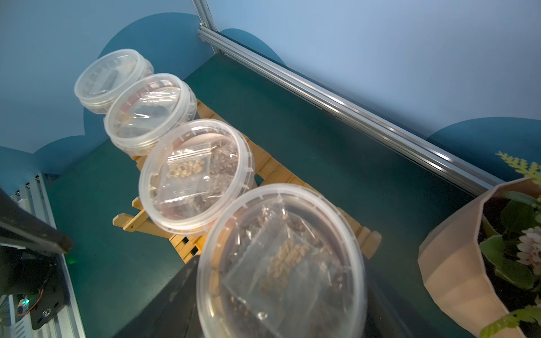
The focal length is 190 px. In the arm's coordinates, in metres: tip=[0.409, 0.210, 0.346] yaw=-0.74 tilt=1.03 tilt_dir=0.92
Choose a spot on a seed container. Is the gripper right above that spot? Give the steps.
Seed container: at (281, 263)
Going straight down, the gripper lands at: (272, 266)
Error right in the picture ≈ 0.006 m
Error up in the picture ≈ 0.001 m
Picture right, in the arm's axes = (cos(yaw), sin(yaw)) = (cos(-0.74), sin(-0.74)) = (0.738, -0.674)
Picture up, in the arm's axes = (-sin(yaw), cos(yaw)) = (0.674, 0.738)
Move = error right · picture right + error up · picture up = 0.006 · (0.738, -0.674) + 0.001 · (0.674, 0.738) = (0.005, -0.003) m
Target = tip + move = (0.409, 0.210) + (0.005, -0.003) = (0.414, 0.207) m
Distance to move = √(0.005² + (-0.003)²) = 0.006 m
Lined up (within 0.02 m)? 0.006 < 0.02, so yes
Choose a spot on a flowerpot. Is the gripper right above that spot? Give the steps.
Flowerpot: at (454, 263)
Going straight down, the gripper lands at: (272, 266)
Error right in the picture ≈ 0.208 m
Error up in the picture ≈ 0.018 m
Picture right, in the arm's axes = (cos(yaw), sin(yaw)) = (cos(-0.74), sin(-0.74)) = (0.738, -0.674)
Picture up, in the arm's axes = (-sin(yaw), cos(yaw)) = (0.674, 0.738)
Move = error right · picture right + error up · picture up = 0.208 · (0.738, -0.674) + 0.018 · (0.674, 0.738) = (0.166, -0.127) m
Target = tip + move = (0.409, 0.210) + (0.166, -0.127) = (0.575, 0.083) m
Distance to move = √(0.166² + (-0.127)²) = 0.209 m
Lined up (within 0.02 m)? 0.209 ≥ 0.02, so no
